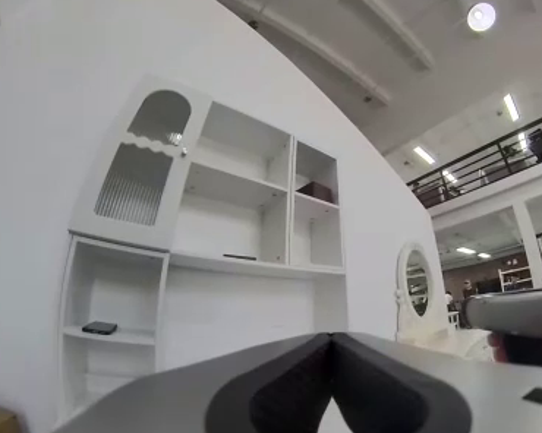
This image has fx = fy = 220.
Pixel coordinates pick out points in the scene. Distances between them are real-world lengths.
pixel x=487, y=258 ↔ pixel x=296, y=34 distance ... 758.9 cm
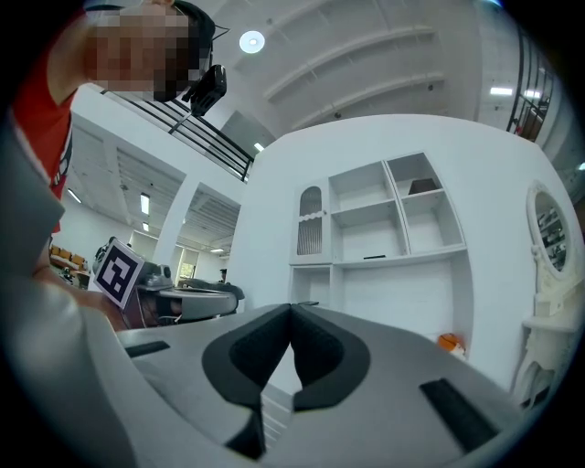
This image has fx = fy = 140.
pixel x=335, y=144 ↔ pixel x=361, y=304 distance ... 158.7 cm
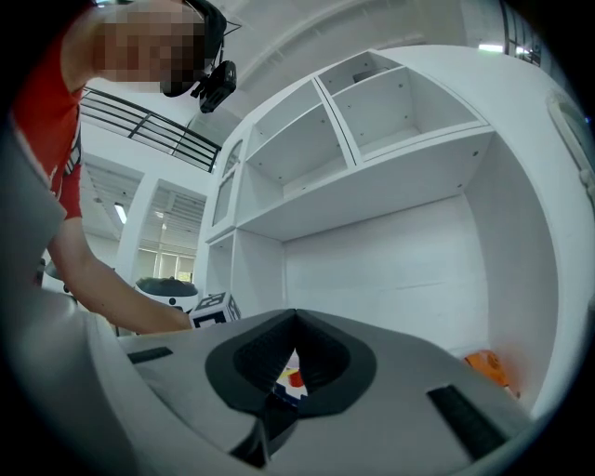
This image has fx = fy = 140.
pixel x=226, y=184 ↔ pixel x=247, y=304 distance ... 53.7 cm
